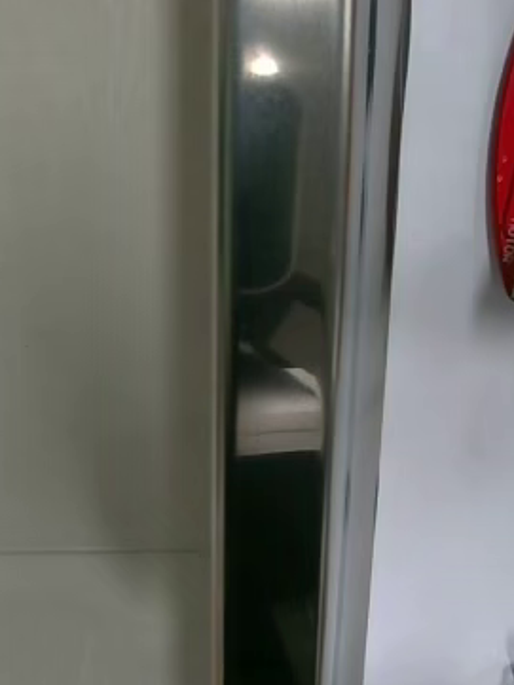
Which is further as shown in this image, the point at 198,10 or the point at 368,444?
the point at 368,444

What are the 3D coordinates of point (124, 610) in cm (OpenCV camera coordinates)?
(-2.2, 4.4, 12.1)

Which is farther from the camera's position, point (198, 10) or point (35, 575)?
point (35, 575)

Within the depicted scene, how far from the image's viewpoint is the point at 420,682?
0.135 metres

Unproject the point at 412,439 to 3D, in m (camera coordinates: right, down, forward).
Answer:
(0.026, 0.016, 0.122)

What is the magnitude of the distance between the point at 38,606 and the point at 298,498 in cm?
6.3

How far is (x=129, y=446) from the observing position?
11.4cm

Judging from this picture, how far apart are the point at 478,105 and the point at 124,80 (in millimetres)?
50

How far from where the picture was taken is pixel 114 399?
11.2 cm

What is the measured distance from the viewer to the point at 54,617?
121mm

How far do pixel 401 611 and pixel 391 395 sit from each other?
1.62 inches

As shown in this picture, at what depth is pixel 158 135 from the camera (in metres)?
0.102

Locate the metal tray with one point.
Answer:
(293,245)

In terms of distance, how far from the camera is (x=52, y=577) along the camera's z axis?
0.119 m

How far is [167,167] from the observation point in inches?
4.06

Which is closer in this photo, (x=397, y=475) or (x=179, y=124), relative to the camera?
(x=179, y=124)

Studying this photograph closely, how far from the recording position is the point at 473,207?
11.1 cm
